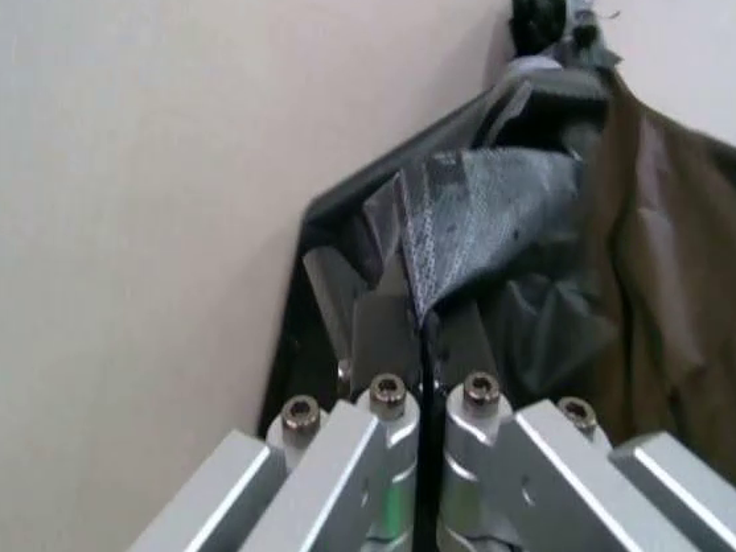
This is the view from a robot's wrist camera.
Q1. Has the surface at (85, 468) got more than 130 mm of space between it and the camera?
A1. Yep.

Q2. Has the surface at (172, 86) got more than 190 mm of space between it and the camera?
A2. Yep.

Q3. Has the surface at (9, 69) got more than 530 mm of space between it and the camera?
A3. Nope.

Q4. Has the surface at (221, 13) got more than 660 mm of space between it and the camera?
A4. Nope.

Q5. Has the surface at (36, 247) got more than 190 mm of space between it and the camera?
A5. Yep.

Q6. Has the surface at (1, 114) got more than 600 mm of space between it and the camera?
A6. Nope.

